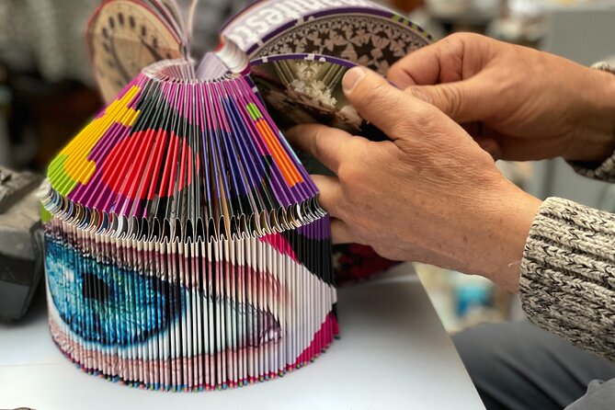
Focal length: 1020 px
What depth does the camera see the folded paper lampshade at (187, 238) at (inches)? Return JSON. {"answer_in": 25.4}
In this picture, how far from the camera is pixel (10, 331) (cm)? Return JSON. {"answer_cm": 74.9}
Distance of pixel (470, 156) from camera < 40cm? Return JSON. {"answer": false}
